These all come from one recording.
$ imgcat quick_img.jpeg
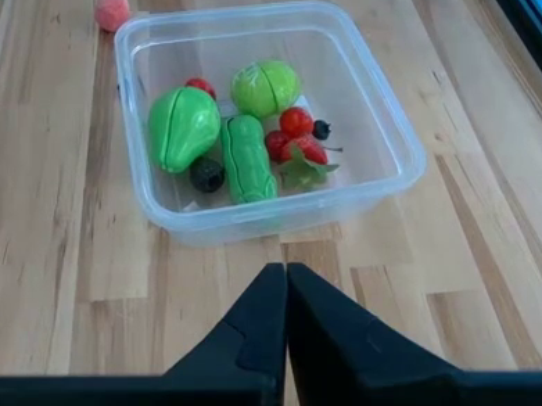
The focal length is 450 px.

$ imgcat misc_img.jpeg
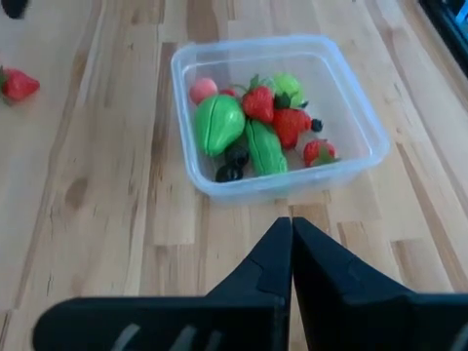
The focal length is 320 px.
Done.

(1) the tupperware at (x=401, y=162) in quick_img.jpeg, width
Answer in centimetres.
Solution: Roughly 17.4 cm.
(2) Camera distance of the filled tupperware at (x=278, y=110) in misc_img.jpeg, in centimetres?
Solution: Depth: 33.6 cm.
